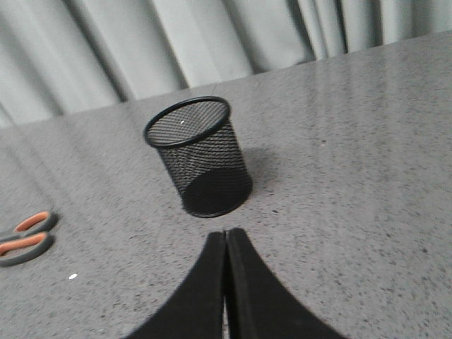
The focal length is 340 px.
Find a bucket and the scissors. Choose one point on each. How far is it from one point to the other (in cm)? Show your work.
Bucket: at (199, 160), depth: about 32.0 cm
Scissors: at (25, 236), depth: about 40.9 cm
Difference across the image: about 23.0 cm
Depth difference = 40.9 - 32.0 = 8.9 cm
Distance = sqrt(difference across the image^2 + depth difference^2) = sqrt(23.0^2 + 8.9^2) = 24.7 cm
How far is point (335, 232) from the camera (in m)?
0.296
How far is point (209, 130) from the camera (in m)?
0.303
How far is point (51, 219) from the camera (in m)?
0.426
